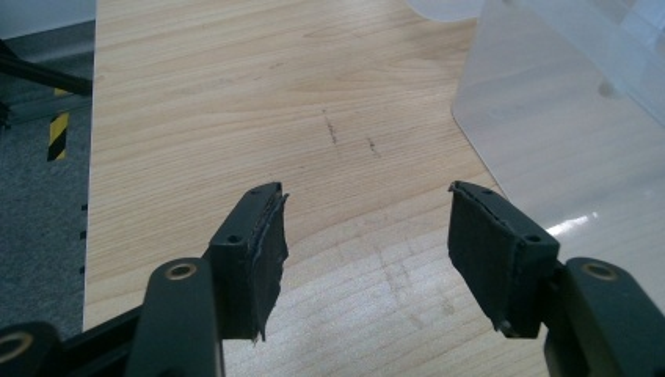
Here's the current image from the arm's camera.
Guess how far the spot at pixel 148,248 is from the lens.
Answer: Approx. 179 mm.
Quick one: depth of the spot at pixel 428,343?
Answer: Approx. 152 mm.
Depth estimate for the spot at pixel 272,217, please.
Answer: Approx. 87 mm.
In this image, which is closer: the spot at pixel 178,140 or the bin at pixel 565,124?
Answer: The bin at pixel 565,124.
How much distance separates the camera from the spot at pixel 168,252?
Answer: Approx. 178 mm.
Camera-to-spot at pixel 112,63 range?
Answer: Approx. 256 mm.
